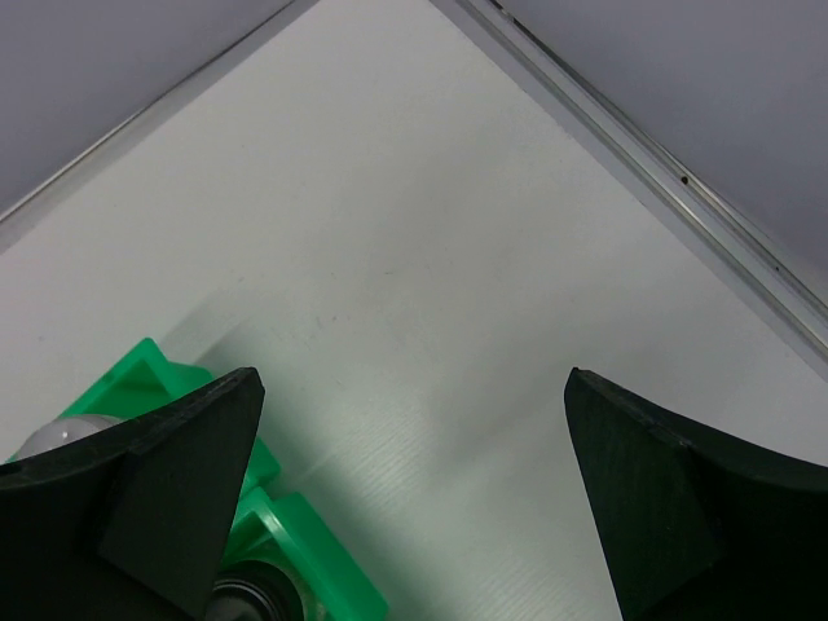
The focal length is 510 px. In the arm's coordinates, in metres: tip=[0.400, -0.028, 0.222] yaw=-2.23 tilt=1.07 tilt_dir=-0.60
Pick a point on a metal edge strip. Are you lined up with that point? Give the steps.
Metal edge strip: at (672, 168)
Going straight down, the gripper lands at: (451, 401)
Gap right in the image ≈ 0.186 m
Gap up in the image ≈ 0.190 m
Image right, in the arm's axes = (cos(yaw), sin(yaw)) = (cos(-2.23), sin(-2.23)) = (-0.612, -0.790)
Image up, in the arm's axes = (-sin(yaw), cos(yaw)) = (0.790, -0.612)
Move = gap right × image right + gap up × image up = 0.186 × (-0.612, -0.790) + 0.190 × (0.790, -0.612) = (0.036, -0.263) m
Goal = tip + move = (0.400, -0.028) + (0.036, -0.263) = (0.436, -0.291) m
Length of the move = √(0.036² + (-0.263)²) = 0.265 m
Lined up (within 0.02 m)? 0.265 ≥ 0.02, so no
